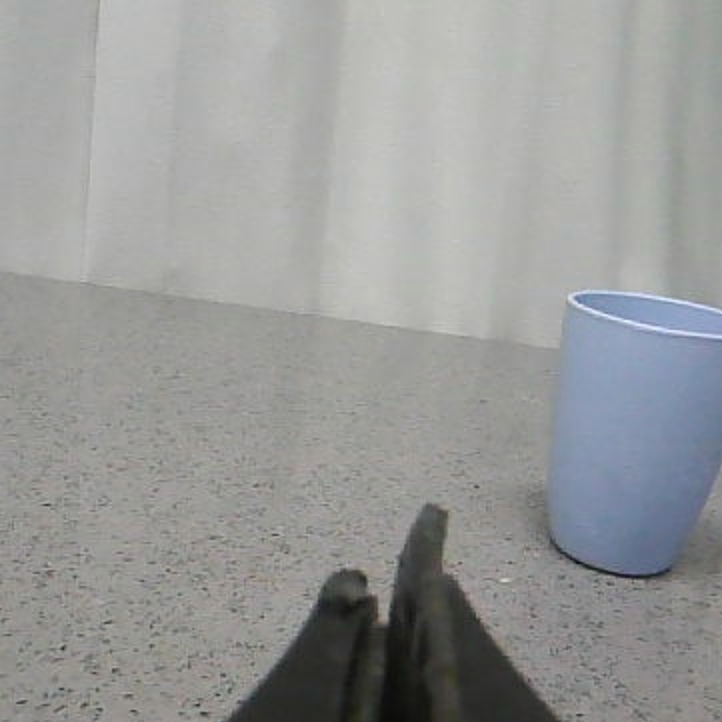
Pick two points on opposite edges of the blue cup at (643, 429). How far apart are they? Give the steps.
True span ≈ 12.1 cm
Edge pixels: (615, 573), (670, 300)
Span in the image = √((670 - 615)² + (573 - 300)²) = 278 px
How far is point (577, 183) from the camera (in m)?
0.760
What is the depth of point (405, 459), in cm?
50.1
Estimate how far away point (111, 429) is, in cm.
48.1
